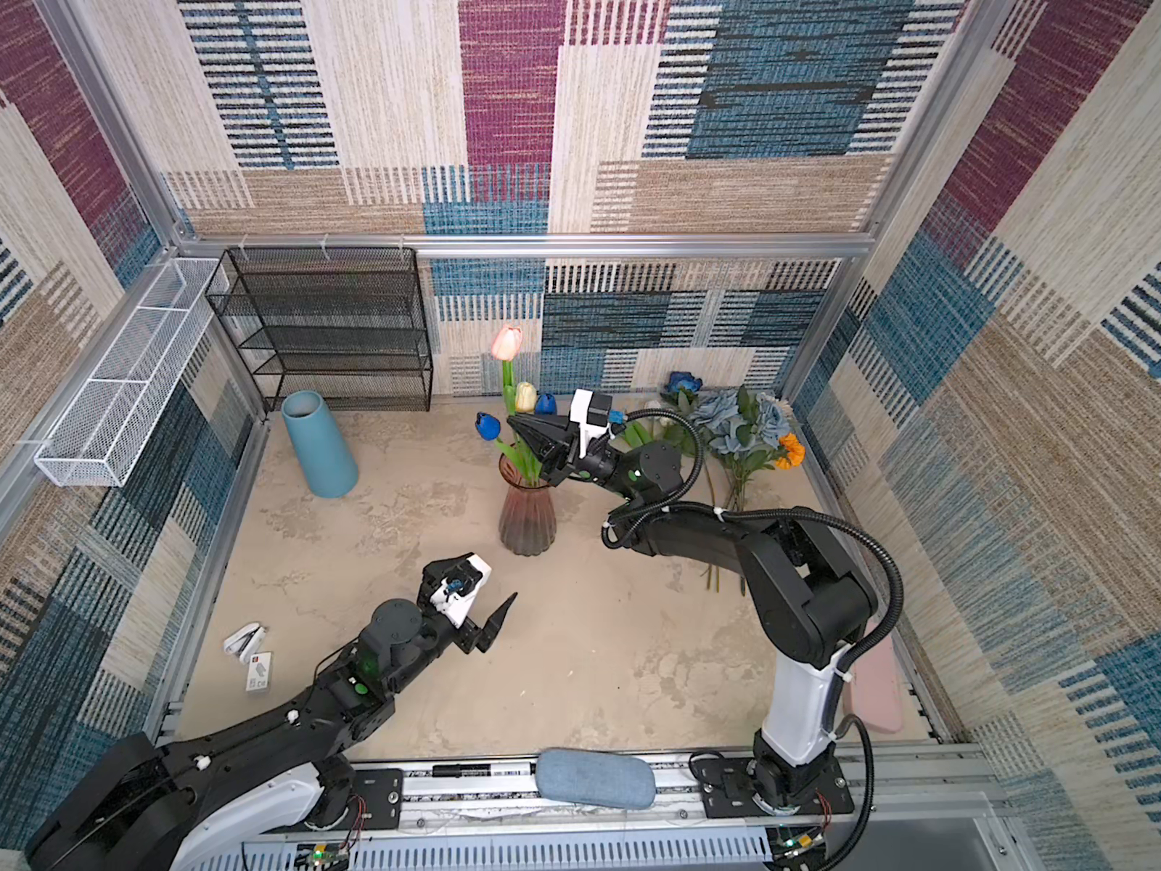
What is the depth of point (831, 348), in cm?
112.9
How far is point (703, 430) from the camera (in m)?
1.079
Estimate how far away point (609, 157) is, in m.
0.879
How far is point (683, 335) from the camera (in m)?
1.183
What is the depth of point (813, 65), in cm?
78.9
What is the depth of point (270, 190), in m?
0.898
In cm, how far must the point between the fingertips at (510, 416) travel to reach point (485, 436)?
7.9
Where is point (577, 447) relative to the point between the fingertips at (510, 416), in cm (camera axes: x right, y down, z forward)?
8.9, 4.2, -2.3
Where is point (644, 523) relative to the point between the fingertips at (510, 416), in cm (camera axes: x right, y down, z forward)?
17.4, 14.1, -3.5
